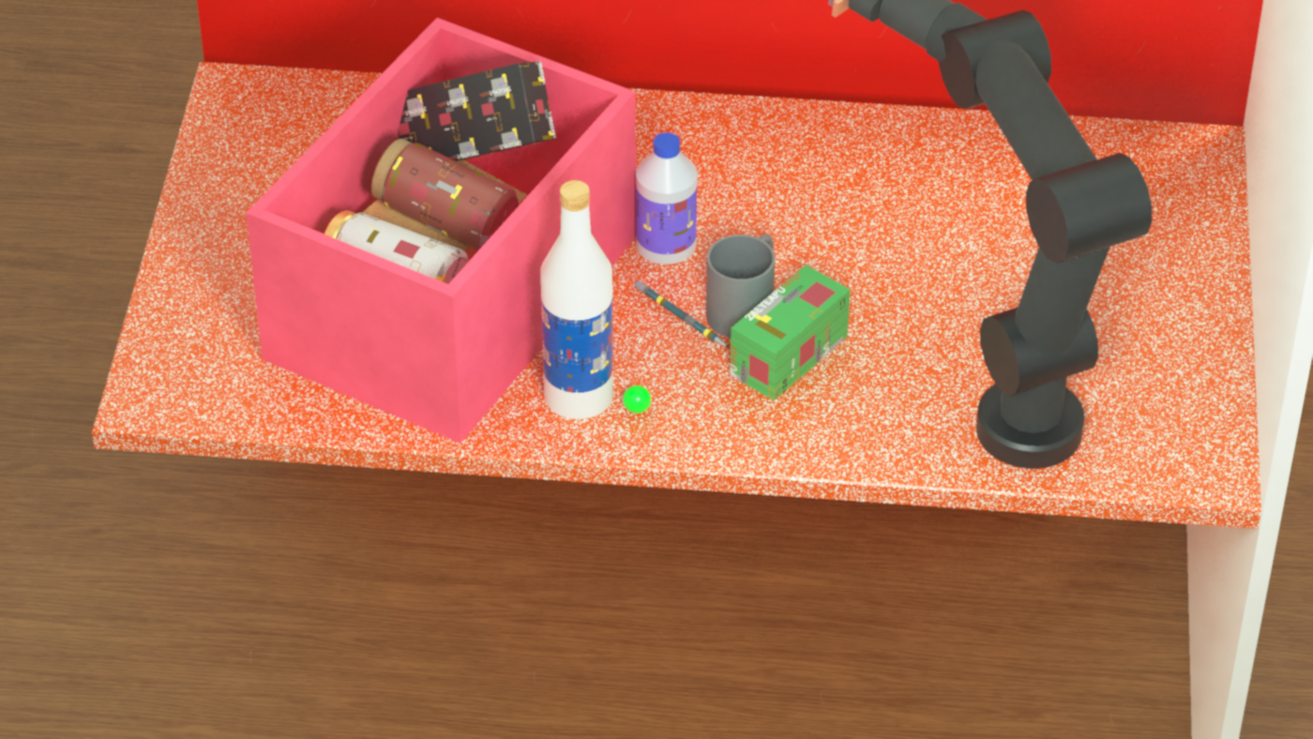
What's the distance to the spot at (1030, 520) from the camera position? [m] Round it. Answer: 4.5 m
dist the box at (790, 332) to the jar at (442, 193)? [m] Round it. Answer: 0.4 m
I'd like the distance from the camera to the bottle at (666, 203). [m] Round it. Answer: 3.9 m
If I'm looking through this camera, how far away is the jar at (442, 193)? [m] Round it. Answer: 3.8 m
